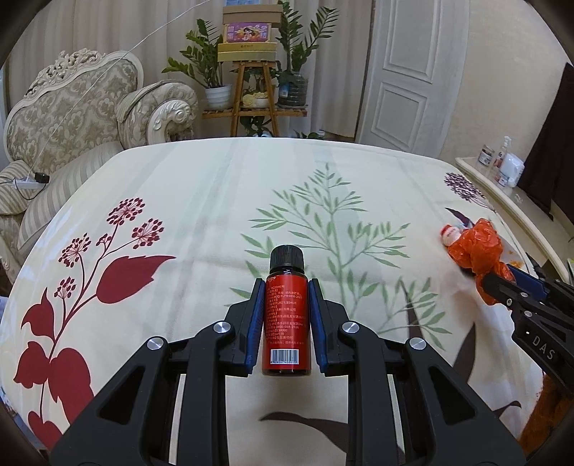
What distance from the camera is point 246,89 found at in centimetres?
107.1

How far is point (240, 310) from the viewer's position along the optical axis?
0.303ft

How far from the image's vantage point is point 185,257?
18.2cm

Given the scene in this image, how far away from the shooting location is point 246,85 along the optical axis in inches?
42.62

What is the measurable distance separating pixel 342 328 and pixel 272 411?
0.082m

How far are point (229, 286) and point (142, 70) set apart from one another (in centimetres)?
171.8

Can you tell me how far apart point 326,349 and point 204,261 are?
0.140 m

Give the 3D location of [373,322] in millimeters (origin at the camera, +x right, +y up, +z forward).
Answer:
(66, -69, 149)

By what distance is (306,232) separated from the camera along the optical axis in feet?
0.702

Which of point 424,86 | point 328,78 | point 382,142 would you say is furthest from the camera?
point 382,142

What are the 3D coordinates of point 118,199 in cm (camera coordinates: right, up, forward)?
(-23.7, 4.5, 24.1)

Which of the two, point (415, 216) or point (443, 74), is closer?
point (415, 216)

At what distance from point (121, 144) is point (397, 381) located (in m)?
1.360

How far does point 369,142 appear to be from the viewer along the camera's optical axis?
1985mm

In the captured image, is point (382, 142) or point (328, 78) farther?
point (382, 142)

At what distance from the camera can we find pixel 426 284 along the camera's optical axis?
0.174 meters

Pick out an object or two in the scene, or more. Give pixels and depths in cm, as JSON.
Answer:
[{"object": "red bottle", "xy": [286, 319], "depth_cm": 9.8}]

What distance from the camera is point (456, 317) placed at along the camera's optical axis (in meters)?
0.146
